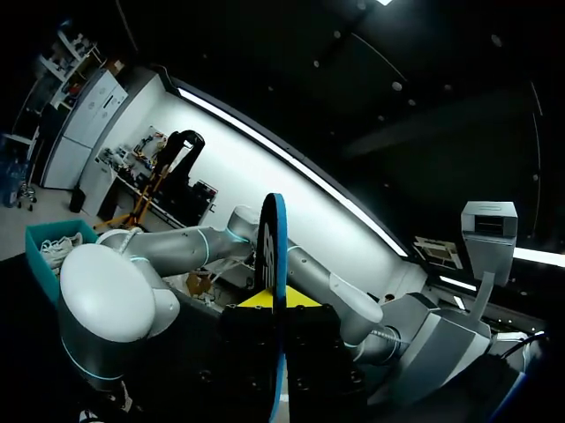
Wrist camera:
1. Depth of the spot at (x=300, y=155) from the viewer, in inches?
~117.3 in
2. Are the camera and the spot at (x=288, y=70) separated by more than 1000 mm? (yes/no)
yes
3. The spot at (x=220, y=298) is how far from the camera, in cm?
~292.0 cm
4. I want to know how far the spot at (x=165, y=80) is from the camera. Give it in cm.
~230.7 cm
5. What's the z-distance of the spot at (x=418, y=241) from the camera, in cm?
~298.8 cm
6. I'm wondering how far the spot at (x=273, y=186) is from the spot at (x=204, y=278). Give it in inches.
~75.1 in
